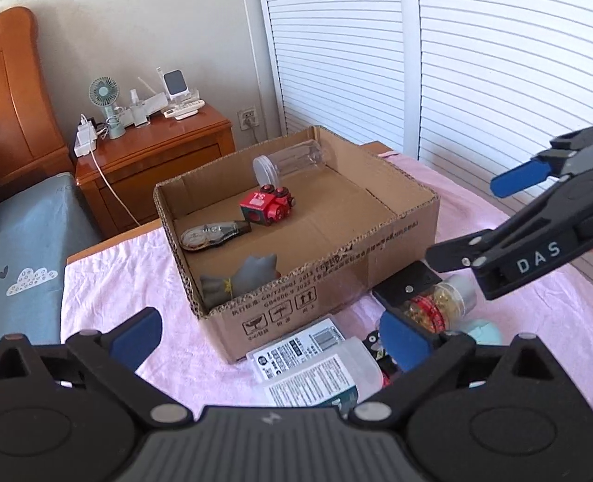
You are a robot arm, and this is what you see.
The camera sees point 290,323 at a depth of 30.1cm.
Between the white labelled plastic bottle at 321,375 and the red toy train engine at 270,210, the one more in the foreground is the white labelled plastic bottle.
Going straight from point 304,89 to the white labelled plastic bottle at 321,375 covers 113.4cm.
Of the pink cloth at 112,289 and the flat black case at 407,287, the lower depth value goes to the flat black case.
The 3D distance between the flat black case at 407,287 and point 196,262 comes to 23.1cm.
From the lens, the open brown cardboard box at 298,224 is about 41.1cm away.
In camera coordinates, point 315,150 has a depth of 48.5cm.
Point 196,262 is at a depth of 38.2cm.
